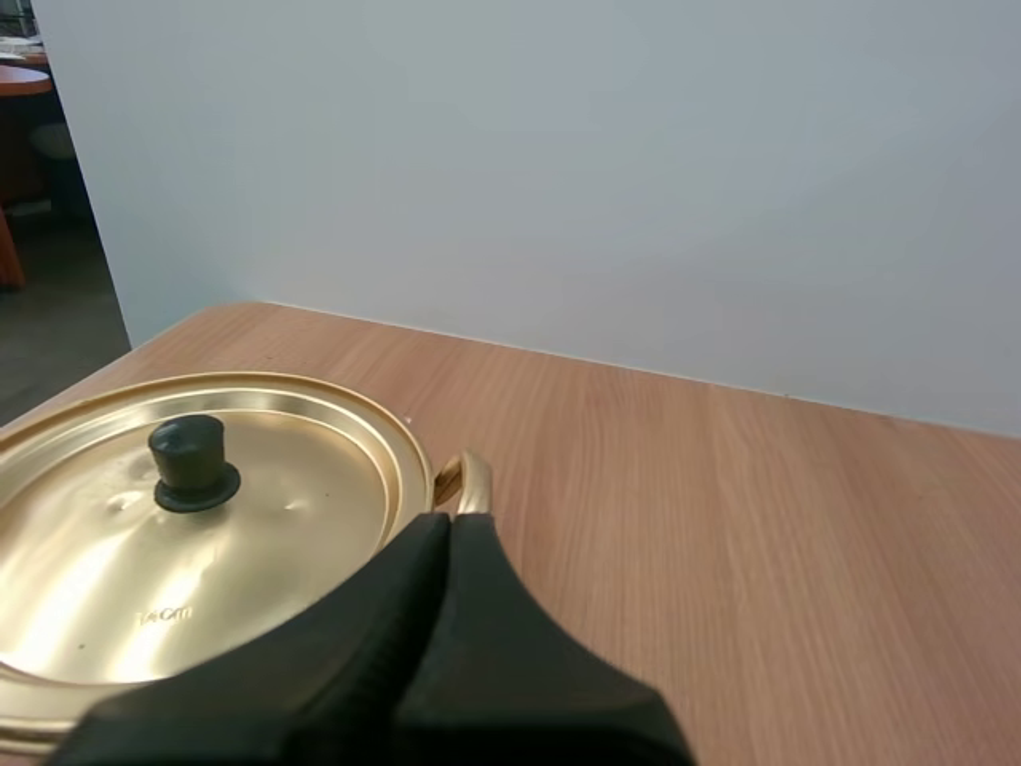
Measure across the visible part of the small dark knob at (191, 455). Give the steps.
True size ~ 3.4 cm
Edge pixels: (186, 416), (200, 509)
Apparent size = sqrt((200 - 186)**2 + (509 - 416)**2) = 94 px
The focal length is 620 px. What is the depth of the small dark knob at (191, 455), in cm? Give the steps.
Distance = focal length * true size / apparent size = 620 * 3.4 / 94 = 22.4 cm
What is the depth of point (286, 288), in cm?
52.7
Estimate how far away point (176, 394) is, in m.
0.256
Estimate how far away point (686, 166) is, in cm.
41.6
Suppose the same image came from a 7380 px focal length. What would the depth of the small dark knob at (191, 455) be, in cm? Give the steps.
Distance = focal length * true size / apparent size = 7380 * 3.4 / 94 = 266.9 cm
